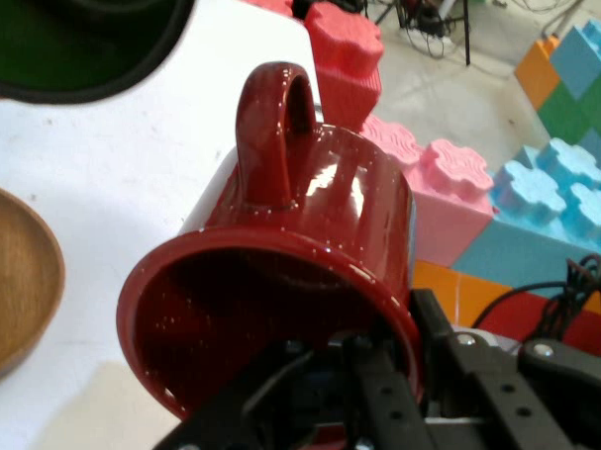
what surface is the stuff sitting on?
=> A white tabletop
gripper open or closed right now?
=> It looks closed on the rim of the red mug.
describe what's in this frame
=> A black gripper holds a tipped red mug over a white table, with a dark green container and a round wooden item at the left and big colorful toy-style bricks along the table's edge.
Guess how far the red mug near 316,212 is from the lens. Use inches. Leave out the unit.
=> 6.1
Tell me by how much point 50,380 is farther from the camera than point 400,406. Use inches. Leave out the unit.
=> 8.4
What's the depth of point 538,301 in this frame? Use inches. Leave out the unit.
=> 49.7
Based on this photo, what's the distance between the red mug near 316,212 and point 165,165? Use inches. Leave out the unit.
=> 13.5
